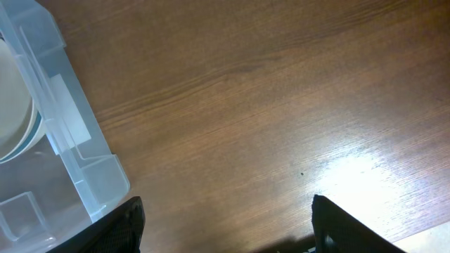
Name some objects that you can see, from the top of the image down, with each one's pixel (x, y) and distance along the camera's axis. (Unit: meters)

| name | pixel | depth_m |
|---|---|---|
| white bowl | [37, 131] | 0.335 |
| clear plastic bin | [72, 178] | 0.266 |

